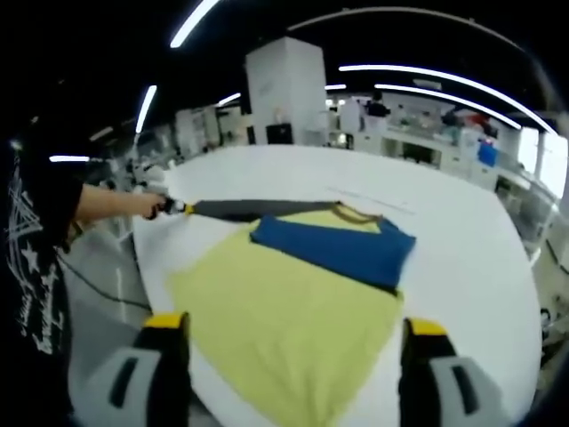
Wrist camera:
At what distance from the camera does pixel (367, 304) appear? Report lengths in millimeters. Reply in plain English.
Relative to the camera, pixel (367, 304) sits at a depth of 236 mm.
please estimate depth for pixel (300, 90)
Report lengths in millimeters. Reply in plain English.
From the lens, pixel (300, 90) is about 2371 mm away.
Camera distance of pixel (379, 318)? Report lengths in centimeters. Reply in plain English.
From where the picture was taken, pixel (379, 318) is about 21.5 cm away.
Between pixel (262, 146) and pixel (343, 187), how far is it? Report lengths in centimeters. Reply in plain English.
The straight-line distance between pixel (343, 187) and pixel (262, 146) is 119.9 cm.
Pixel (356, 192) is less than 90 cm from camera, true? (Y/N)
Y
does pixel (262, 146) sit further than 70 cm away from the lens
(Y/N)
Y
